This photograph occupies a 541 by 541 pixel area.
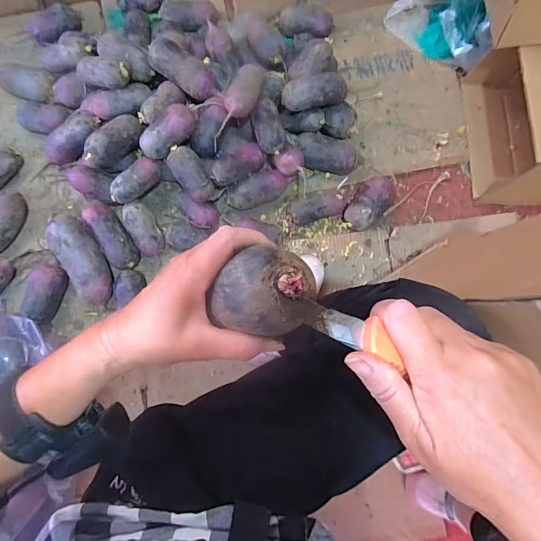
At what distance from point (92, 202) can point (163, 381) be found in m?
0.39

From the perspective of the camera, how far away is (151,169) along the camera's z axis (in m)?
0.72

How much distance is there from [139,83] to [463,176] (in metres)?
0.75

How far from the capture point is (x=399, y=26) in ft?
3.04

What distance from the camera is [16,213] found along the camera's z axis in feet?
2.31

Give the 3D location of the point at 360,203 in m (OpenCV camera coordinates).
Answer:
(0.181, -0.146, 0.805)

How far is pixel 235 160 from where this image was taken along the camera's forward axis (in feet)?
2.42

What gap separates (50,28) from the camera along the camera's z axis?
74.6 centimetres

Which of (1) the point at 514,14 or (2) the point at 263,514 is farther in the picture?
(1) the point at 514,14

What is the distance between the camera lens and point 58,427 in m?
0.28

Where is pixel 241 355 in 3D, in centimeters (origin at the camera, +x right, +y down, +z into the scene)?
(-2.1, 5.5, 26.8)

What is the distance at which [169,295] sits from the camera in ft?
0.85

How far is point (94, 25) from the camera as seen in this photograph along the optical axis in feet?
2.65

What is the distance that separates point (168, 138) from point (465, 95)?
28.25 inches

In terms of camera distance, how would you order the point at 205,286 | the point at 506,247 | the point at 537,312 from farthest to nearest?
the point at 506,247
the point at 537,312
the point at 205,286

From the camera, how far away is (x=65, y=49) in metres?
0.71

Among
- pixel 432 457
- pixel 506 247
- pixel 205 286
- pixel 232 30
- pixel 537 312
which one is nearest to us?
pixel 432 457

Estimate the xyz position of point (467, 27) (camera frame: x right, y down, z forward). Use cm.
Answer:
(44.7, -56.1, 86.5)

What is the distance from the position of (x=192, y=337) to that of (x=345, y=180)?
67.4 centimetres

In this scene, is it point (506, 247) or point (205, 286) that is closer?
point (205, 286)

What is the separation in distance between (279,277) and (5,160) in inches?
30.22

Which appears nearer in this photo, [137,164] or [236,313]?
[236,313]

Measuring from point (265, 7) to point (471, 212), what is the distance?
67.4cm
